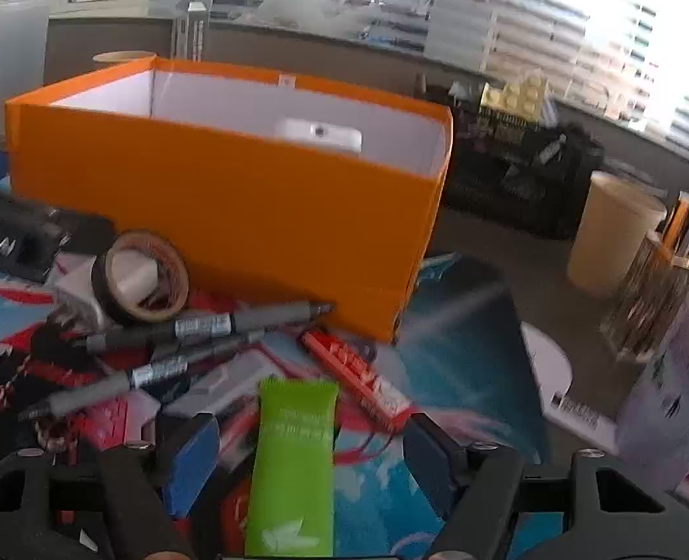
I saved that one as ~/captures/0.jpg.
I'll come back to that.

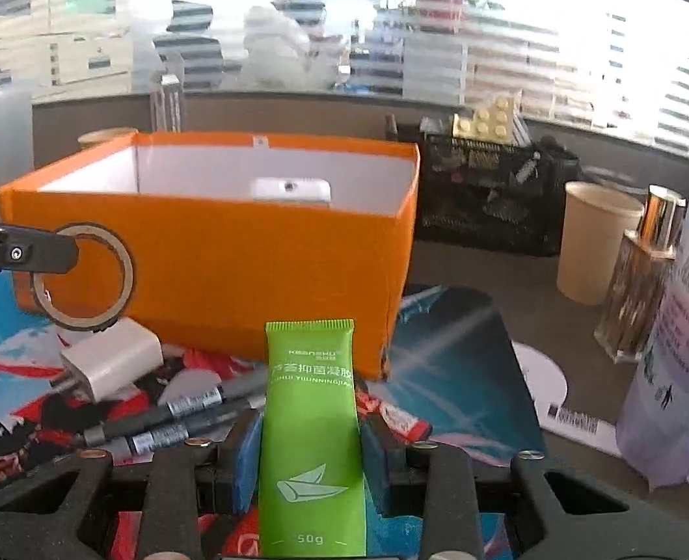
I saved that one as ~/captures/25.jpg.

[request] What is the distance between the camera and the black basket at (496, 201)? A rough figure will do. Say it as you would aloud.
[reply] forty-eight centimetres
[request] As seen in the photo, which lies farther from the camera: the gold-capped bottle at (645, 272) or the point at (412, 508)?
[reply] the gold-capped bottle at (645, 272)
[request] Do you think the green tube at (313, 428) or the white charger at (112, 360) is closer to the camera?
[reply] the green tube
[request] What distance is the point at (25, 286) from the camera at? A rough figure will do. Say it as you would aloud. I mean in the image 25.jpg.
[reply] thirty-one centimetres
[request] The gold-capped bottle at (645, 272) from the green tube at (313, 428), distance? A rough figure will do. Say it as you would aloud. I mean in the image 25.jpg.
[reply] twenty-nine centimetres
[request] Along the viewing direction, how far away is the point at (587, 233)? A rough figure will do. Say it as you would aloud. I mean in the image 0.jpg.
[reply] thirty-nine centimetres
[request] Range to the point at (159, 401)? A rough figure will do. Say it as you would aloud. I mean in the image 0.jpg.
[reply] twenty-one centimetres
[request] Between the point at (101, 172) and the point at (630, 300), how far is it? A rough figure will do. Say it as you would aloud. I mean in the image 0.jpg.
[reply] thirty-seven centimetres
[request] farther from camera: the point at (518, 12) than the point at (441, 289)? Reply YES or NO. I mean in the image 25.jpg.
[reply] YES
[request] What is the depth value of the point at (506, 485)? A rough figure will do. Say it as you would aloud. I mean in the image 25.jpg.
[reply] eight centimetres
